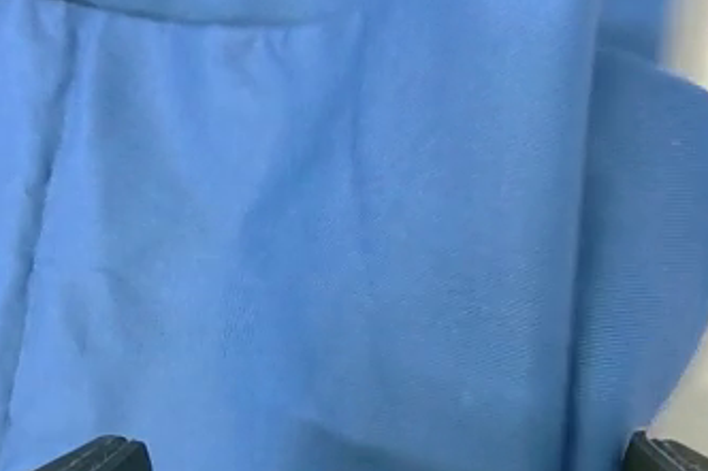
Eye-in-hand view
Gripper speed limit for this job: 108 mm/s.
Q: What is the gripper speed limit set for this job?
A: 108 mm/s
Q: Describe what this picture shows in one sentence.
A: A close-up of plain blue fabric with seams and folds fills most of the view, with dark gripper tips at the bottom corners and a pale surface at the right edge.
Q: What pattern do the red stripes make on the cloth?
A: The cloth has no red stripes; it is plain blue.
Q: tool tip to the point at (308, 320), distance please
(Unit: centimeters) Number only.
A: 3.7
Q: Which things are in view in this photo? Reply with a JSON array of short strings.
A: ["blue fabric", "two dark gripper fingertips", "pale background surface"]
